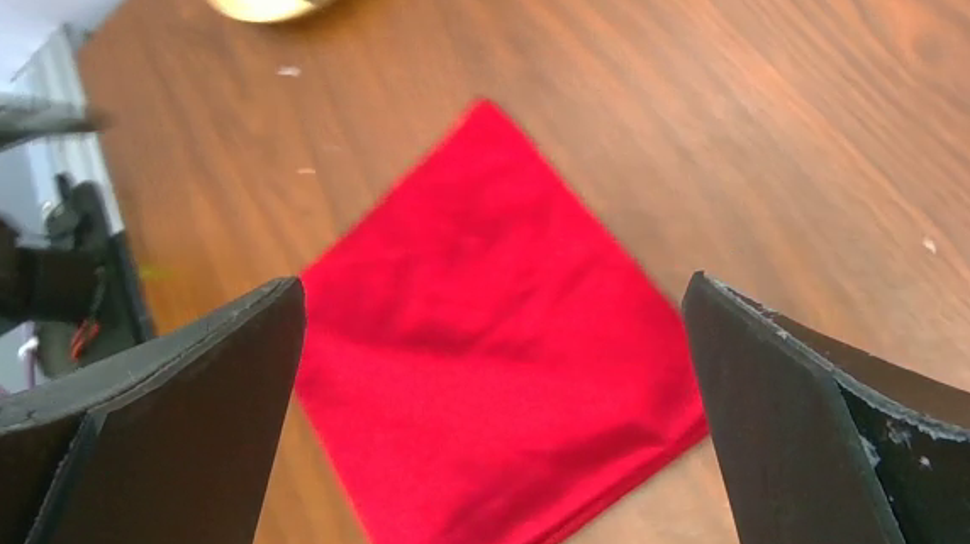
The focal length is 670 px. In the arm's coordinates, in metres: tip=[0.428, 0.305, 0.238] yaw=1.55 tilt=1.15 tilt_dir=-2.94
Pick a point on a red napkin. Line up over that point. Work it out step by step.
Red napkin: at (497, 382)
Where the gripper would land: (694, 328)
Offset right in the image: about -0.115 m
Offset up in the image: about -0.028 m
Image right, in the arm's axes = (cos(yaw), sin(yaw)) = (cos(1.55), sin(1.55)) = (0.021, 1.000)
Image up, in the arm's axes = (-sin(yaw), cos(yaw)) = (-1.000, 0.021)
Move = offset right * image right + offset up * image up = -0.115 * (0.021, 1.000) + (-0.028) * (-1.000, 0.021) = (0.026, -0.116) m
New position = tip + move = (0.428, 0.305) + (0.026, -0.116) = (0.454, 0.189) m
Distance to move = sqrt(0.026^2 + (-0.116)^2) = 0.119 m
Lined up to begin with (within 0.02 m)? 0.119 >= 0.02, so no
